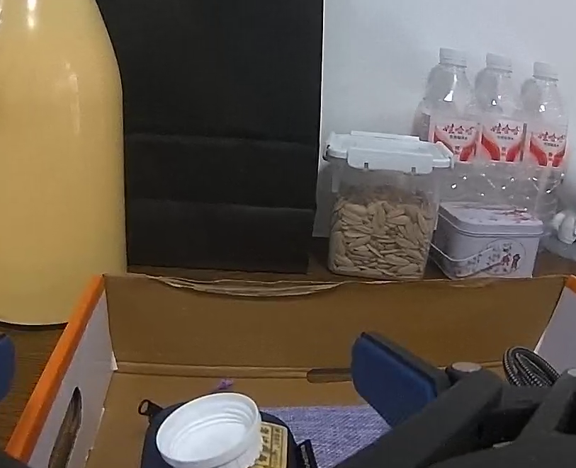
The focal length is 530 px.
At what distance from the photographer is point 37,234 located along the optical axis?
0.344m

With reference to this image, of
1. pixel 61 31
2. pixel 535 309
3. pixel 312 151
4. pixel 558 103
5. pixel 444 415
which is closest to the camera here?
pixel 444 415

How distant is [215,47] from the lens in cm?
45.1

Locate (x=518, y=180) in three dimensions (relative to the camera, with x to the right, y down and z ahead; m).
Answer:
(0.270, -0.057, 0.571)

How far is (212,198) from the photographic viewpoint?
19.29 inches

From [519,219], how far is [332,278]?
0.210m

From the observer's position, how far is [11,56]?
0.995 ft

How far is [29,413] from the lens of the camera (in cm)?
17.4

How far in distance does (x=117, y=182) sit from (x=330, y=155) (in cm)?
19.1

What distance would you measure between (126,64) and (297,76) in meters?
0.158

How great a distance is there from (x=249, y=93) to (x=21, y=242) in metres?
0.238

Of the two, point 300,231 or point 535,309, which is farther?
point 300,231

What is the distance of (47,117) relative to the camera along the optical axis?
1.067ft

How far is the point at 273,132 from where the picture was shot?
1.554 feet

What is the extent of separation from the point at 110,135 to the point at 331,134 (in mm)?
243

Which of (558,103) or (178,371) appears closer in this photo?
(178,371)

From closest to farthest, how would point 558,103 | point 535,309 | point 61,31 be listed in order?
point 61,31, point 535,309, point 558,103

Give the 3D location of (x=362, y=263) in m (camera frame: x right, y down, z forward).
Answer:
(0.072, 0.028, 0.504)

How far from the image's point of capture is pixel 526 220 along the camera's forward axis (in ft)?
1.691

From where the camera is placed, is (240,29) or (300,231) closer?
(240,29)

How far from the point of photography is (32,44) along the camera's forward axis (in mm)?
309

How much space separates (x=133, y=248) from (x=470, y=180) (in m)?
0.368

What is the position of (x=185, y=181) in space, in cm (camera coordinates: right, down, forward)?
(-9.5, -4.9, 48.4)
